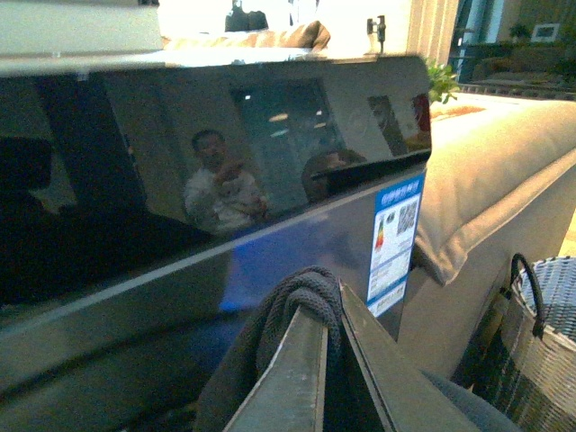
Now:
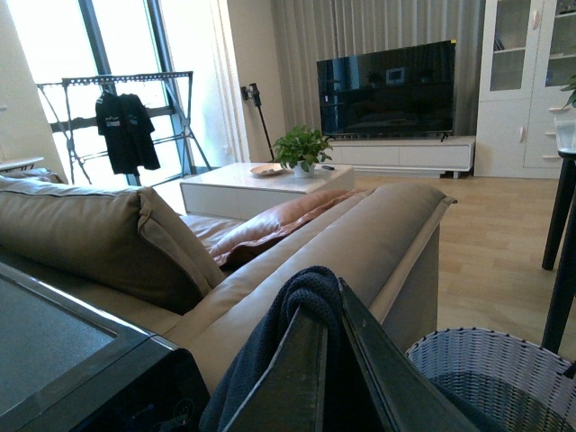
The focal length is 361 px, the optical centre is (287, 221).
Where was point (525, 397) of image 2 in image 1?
out of view
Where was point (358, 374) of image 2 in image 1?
on the gripper
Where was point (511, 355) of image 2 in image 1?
out of view
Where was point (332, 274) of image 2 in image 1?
on the gripper
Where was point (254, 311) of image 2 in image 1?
hidden
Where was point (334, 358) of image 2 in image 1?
on the gripper
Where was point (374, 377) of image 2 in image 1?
on the gripper
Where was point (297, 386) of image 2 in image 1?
on the gripper
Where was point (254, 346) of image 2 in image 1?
on the gripper
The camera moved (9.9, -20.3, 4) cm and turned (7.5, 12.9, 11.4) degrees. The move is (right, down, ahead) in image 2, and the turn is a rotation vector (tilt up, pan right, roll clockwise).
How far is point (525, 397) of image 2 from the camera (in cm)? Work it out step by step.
Same point in image 1: out of view, so can't triangulate
Depth ≈ 84.5 cm
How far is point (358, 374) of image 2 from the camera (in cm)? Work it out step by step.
Same point in image 1: it moves with the camera, so can't triangulate
Depth ≈ 7.1 cm
